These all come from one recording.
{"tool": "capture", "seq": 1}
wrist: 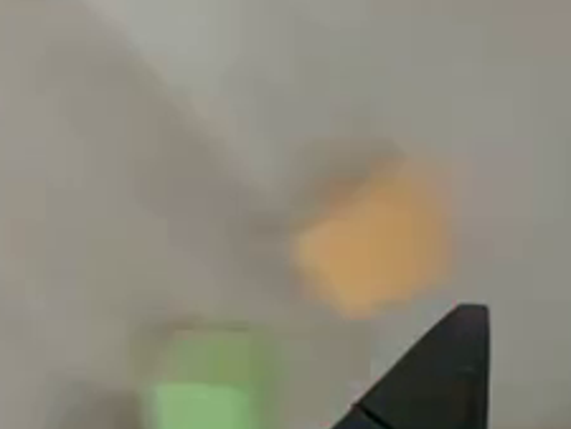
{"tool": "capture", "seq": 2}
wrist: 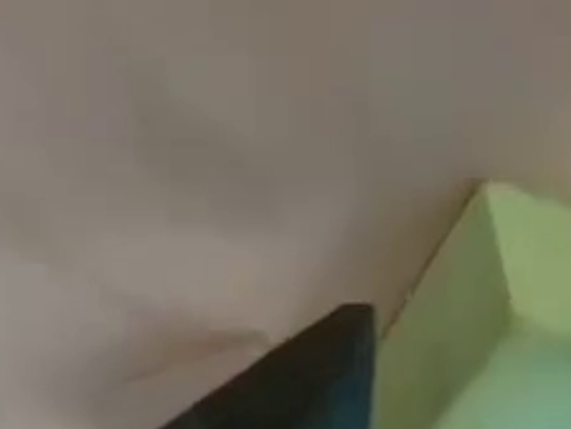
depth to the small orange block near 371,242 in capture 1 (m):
0.220
